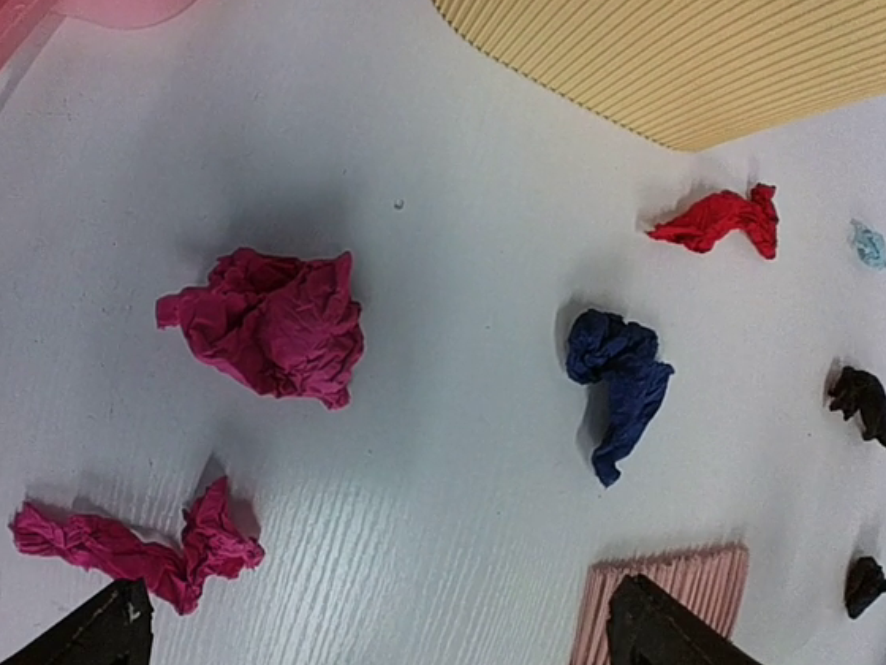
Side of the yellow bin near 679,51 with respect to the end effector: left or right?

Right.

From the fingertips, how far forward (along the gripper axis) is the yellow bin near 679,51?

13cm.

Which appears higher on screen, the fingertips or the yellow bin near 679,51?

The yellow bin near 679,51.

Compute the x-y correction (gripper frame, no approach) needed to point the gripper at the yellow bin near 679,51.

11cm right, then 12cm up.

